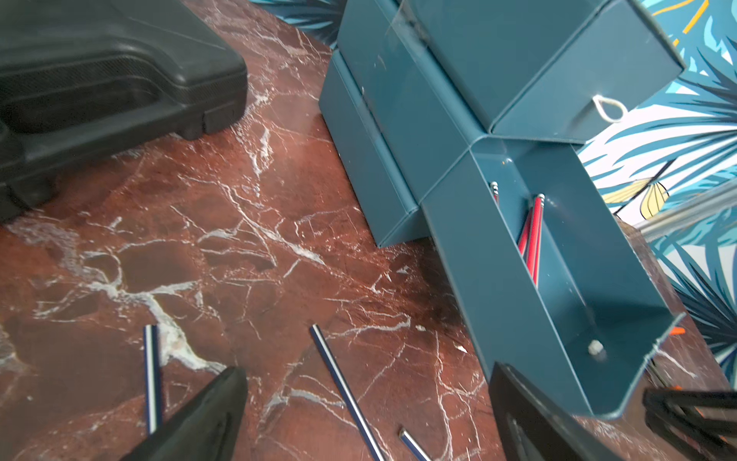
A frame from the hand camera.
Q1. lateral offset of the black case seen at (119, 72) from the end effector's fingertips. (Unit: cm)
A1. Left 18.5 cm.

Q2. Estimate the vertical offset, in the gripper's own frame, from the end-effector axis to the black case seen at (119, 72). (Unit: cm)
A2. Up 9.9 cm.

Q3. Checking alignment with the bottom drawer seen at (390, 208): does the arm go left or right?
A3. Right.

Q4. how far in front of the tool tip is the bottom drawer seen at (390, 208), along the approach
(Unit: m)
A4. 0.161 m.

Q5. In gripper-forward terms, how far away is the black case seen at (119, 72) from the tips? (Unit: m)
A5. 0.158 m.

